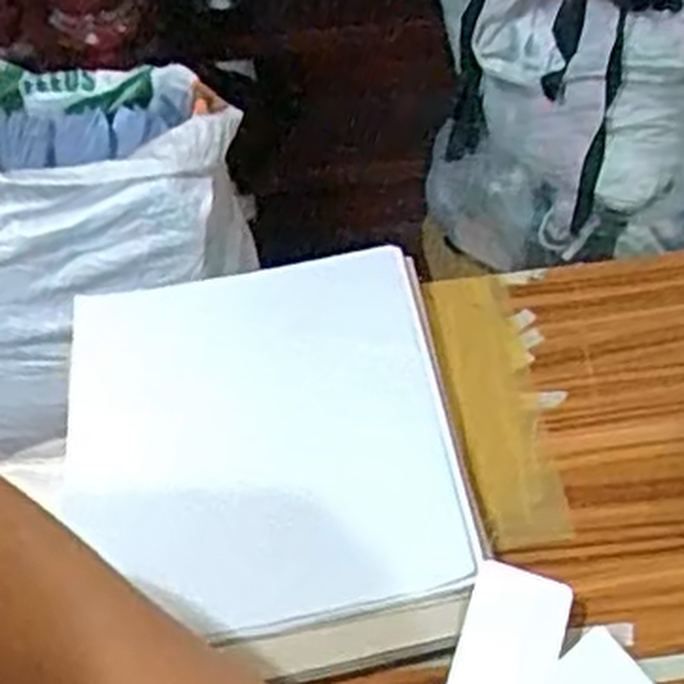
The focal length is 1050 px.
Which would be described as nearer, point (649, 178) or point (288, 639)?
point (288, 639)

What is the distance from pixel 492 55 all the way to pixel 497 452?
2.936ft

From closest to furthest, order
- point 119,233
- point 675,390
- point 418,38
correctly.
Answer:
point 675,390
point 119,233
point 418,38

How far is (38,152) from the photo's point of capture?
1485mm

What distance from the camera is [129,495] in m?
0.556

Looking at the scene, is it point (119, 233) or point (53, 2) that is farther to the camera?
point (53, 2)

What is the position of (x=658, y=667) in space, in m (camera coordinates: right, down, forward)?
(0.146, 0.151, 0.482)

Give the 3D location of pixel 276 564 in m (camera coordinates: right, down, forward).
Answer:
(-0.032, 0.109, 0.522)

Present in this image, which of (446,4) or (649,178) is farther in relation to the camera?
(446,4)

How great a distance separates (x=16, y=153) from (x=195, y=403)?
1004 mm

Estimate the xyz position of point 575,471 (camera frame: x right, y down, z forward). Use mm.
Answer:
(127, 70, 567)

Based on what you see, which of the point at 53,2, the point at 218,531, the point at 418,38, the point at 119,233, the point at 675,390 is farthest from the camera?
the point at 418,38

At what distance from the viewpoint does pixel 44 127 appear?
4.771 ft

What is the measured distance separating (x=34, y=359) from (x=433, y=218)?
59.1cm

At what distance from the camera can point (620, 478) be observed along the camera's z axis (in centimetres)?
56.0

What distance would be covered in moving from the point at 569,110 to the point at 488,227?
0.198m

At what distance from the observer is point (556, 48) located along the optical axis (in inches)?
51.80

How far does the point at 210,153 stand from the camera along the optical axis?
127.1 cm

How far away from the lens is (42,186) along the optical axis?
3.911ft

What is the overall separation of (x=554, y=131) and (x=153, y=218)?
1.747 feet

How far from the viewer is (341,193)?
1892 millimetres

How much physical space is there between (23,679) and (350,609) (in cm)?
19.7

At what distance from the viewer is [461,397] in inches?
23.78
